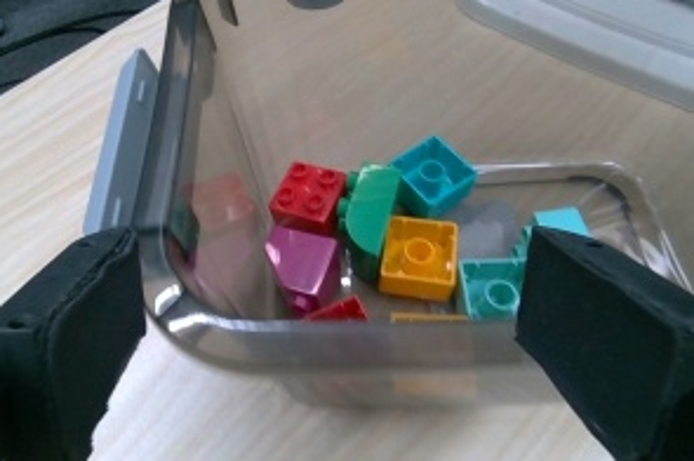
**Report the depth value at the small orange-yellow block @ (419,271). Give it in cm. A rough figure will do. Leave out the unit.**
23

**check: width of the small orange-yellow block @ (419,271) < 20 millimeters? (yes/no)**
No

